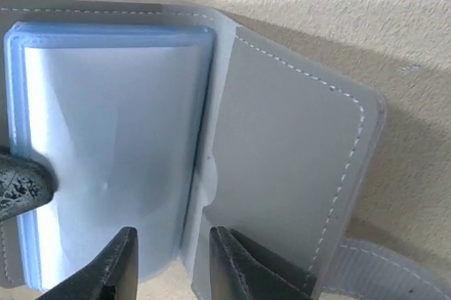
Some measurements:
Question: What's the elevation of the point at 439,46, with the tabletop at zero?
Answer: 0.0 cm

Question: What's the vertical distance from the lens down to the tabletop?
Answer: 13.9 cm

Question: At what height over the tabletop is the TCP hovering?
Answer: 3.6 cm

